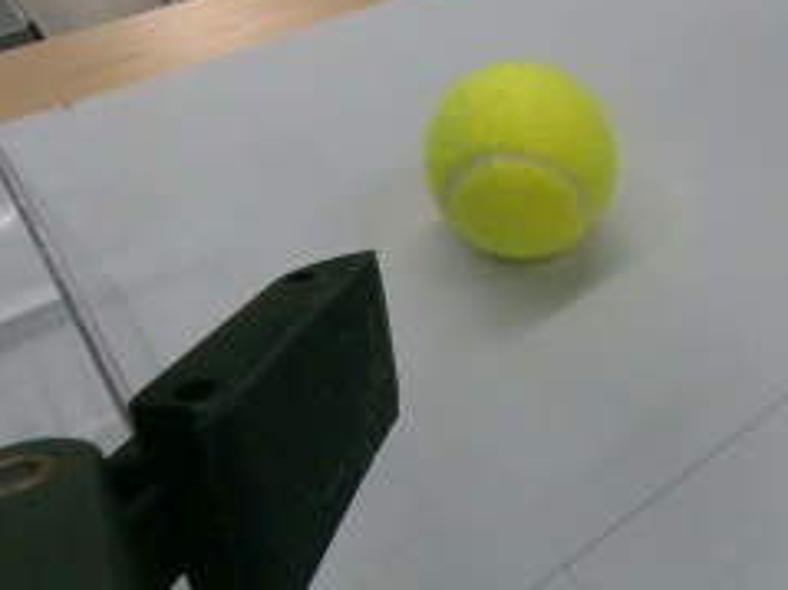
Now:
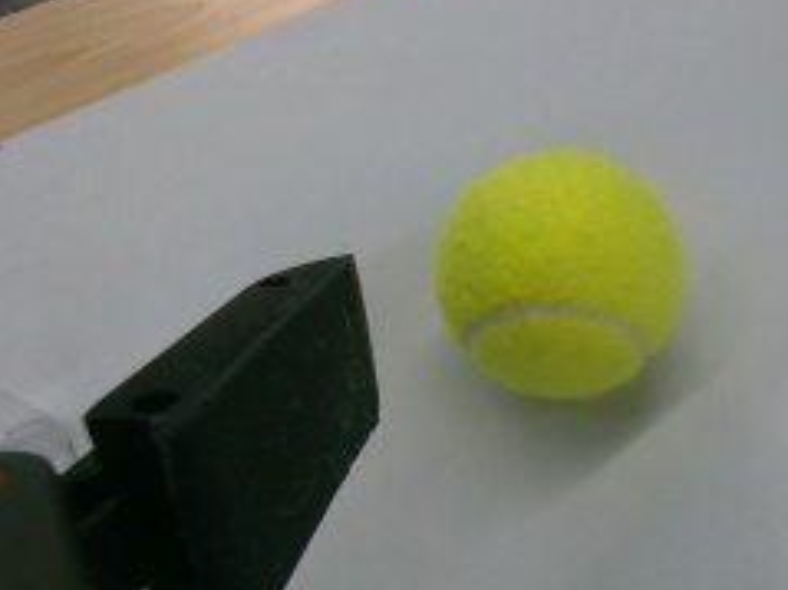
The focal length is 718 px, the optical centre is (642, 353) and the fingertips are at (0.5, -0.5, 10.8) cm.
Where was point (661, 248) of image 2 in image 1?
[597, 125]
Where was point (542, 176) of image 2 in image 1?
[507, 70]
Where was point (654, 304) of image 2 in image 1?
[592, 163]
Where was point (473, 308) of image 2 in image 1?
[452, 159]
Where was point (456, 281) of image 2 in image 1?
[440, 143]
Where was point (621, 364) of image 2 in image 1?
[567, 210]
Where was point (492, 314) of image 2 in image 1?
[467, 162]
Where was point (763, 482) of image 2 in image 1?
[686, 327]
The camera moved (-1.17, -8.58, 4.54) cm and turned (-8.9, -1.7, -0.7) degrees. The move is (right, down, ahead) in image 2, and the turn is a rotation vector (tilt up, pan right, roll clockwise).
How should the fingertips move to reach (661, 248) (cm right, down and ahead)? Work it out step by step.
In image 1: (597, 125)
Lens distortion: small
Corrected for the turn = (597, 125) rotated by (8.9, 1.7, 0.7) degrees = (620, -5)
Disparity in y = -5 - 248 = -253 px
Pixels from centre = -5 - 353 = -358 px
Depth = (focal length * move down - pixels from centre * move ahead) / disparity = (718 * (-8.58) - (-358) * 4.54) / (-253) = (-6160.44 - (-1625.32)) / (-253) = -4535.12 / (-253) = 17.9 cm
Right of the camera = (x - centre x) * depth / focal length = (661 - 642) * 17.9 / 718 = 0.5 cm
Down from the camera = (y - centre y) * depth / focal length = (248 - 353) * 17.9 / 718 = -2.6 cm
From the fingertips = (right, down, depth) - fingertips = (0.5, -2.6, 17.9) - (0.5, -0.5, 10.8) = (0.0, -2.1, 7.1) cm
Would the fingertips close on that exact spot? no
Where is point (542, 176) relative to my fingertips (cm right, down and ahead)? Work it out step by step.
In image 1: (507, 70)
Lens distortion: small
Corrected for the turn = (507, 70) rotated by (8.9, 1.7, 0.7) degrees = (524, -68)
Disparity in y = -68 - 176 = -244 px
Pixels from centre = -68 - 353 = -421 px
Depth = (focal length * move down - pixels from centre * move ahead) / disparity = (718 * (-8.58) - (-421) * 4.54) / (-244) = (-6160.44 - (-1911.34)) / (-244) = -4249.1 / (-244) = 17.4 cm
Right of the camera = (x - centre x) * depth / focal length = (542 - 642) * 17.4 / 718 = -2.4 cm
Down from the camera = (y - centre y) * depth / focal length = (176 - 353) * 17.4 / 718 = -4.3 cm
From the fingertips = (right, down, depth) - fingertips = (-2.4, -4.3, 17.4) - (0.5, -0.5, 10.8) = (-2.9, -3.8, 6.6) cm
Would the fingertips close on that exact spot? no
